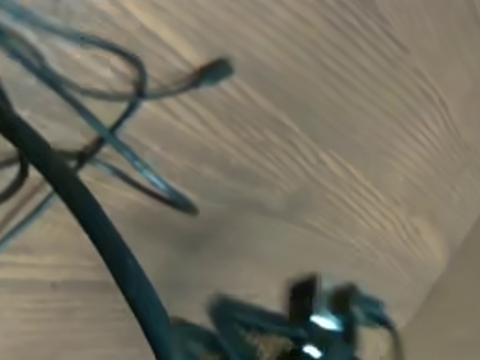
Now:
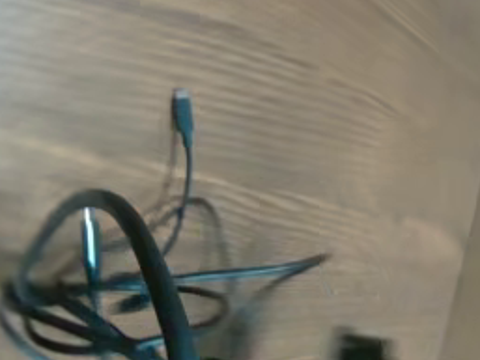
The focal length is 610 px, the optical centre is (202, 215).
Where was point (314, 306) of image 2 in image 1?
[319, 267]
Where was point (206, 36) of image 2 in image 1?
out of view
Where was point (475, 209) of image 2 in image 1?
[471, 228]
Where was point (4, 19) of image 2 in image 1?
out of view
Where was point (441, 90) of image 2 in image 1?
out of view
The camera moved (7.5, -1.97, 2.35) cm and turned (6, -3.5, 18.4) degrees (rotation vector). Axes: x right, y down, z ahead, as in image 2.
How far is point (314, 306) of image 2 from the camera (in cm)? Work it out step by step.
Same point in image 1: (319, 267)
Lens distortion: small
Without the rotation = (319, 267) rotated by (-6, 3.5, -18.4) degrees = (380, 285)
Parallax in x = 380 - 314 = 66 px
Pixels from centre = 380 - 202 = 178 px
Depth = (focal length * move right - pixels from centre * move ahead) / parallax = (610 * 7.5 - 178 * 2.35) / 66 = (4575 - 418.3) / 66 = 4156.7 / 66 = 63.0 cm
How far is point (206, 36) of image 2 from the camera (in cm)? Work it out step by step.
Same point in image 1: out of view, so can't triangulate
Estimated depth ≈ 44.6 cm
